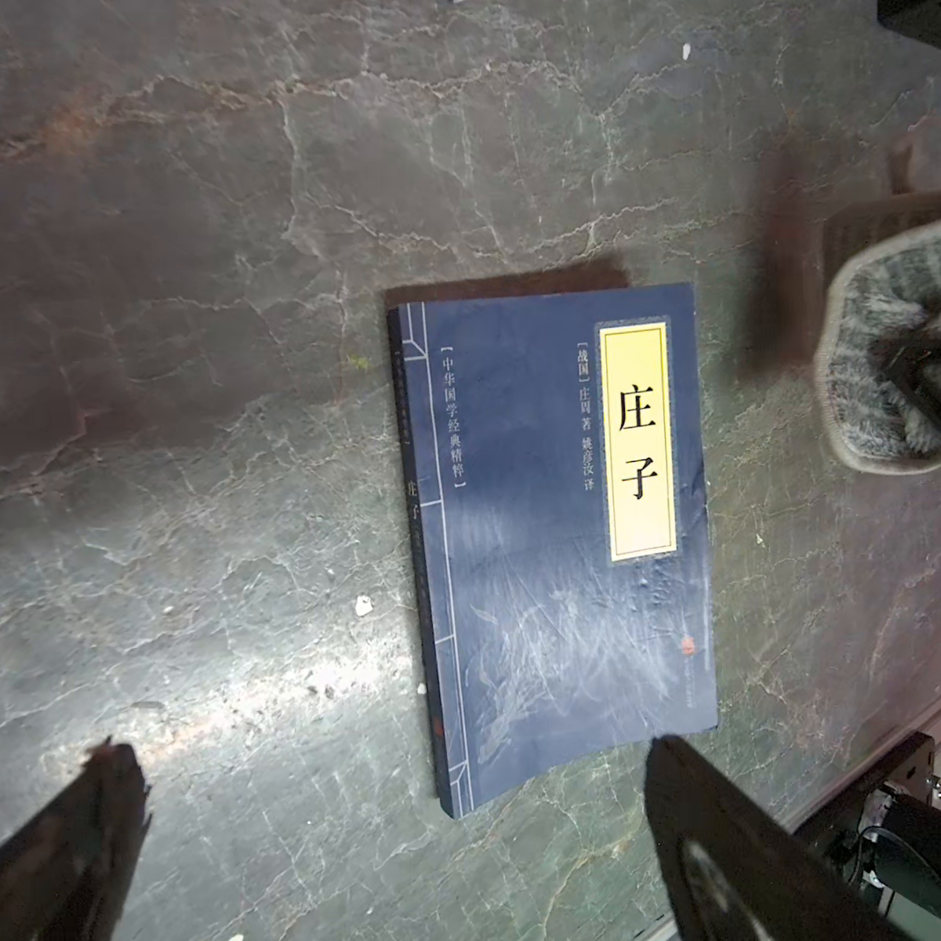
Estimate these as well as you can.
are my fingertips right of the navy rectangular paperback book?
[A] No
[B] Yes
A
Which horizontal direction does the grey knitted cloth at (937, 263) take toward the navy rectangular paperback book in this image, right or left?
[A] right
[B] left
B
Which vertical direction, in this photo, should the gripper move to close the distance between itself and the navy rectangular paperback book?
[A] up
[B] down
A
